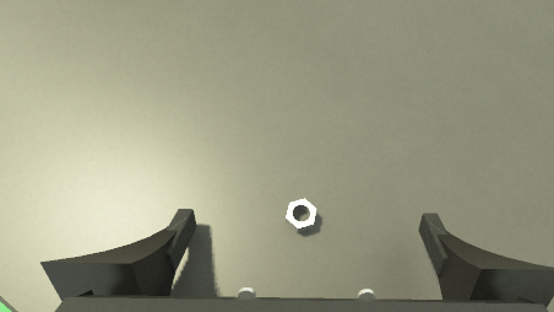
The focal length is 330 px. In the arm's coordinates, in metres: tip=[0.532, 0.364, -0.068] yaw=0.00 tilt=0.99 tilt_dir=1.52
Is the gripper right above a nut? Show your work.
Nut: pixel (304, 208)
Spot straight below the gripper: (307, 223)
Gap right in the picture ~ -0.001 m
Gap up in the picture ~ 0.009 m
Picture right, in the arm's axes = (cos(yaw), sin(yaw)) = (cos(0.00), sin(0.00)) = (1.000, 0.000)
Picture up, in the arm's axes = (-sin(yaw), cos(yaw)) = (0.000, 1.000)
Move = gap right * picture right + gap up * picture up = -0.001 * (1.000, 0.000) + 0.009 * (0.000, 1.000) = (-0.001, 0.009) m
Target = tip + move = (0.532, 0.364) + (-0.001, 0.009) = (0.531, 0.373) m
Length of the move = sqrt((-0.001)**2 + 0.009**2) = 0.009 m
Lined up (within 0.02 m)? 0.009 < 0.02, so yes
